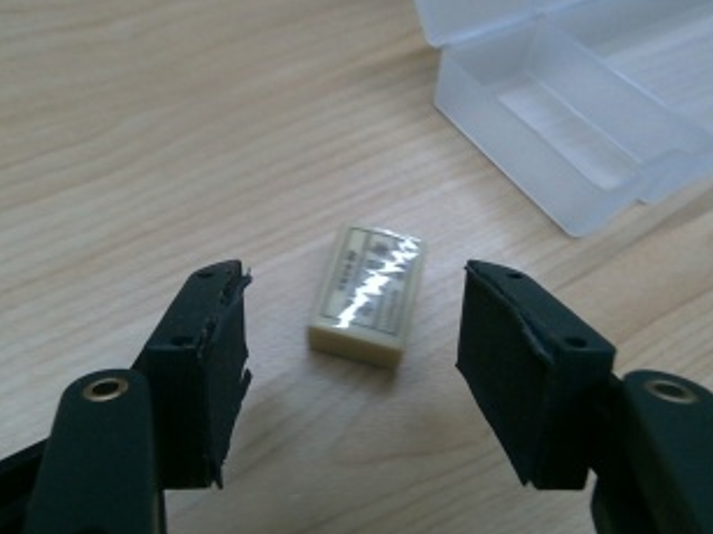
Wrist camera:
I want to know how far the eraser seen at (x=365, y=298) is from the camera. In centimetres, please. Answer in JSON.
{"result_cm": 11.7}

Tell me how long the eraser seen at (x=365, y=298) is, end to end. In centimetres, please. Answer in JSON.
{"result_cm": 3.4}

open gripper how much for the eraser seen at (x=365, y=298) in centimetres? Answer in JSON.
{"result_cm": 2.2}

